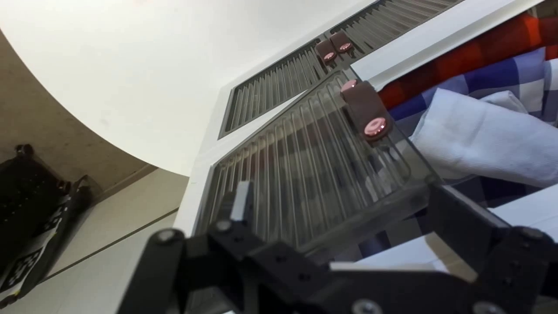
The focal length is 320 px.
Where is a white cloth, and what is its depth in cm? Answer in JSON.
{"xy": [477, 138], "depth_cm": 31.7}
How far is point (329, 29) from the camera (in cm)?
60.1
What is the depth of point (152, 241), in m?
0.106
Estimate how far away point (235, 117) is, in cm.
50.1
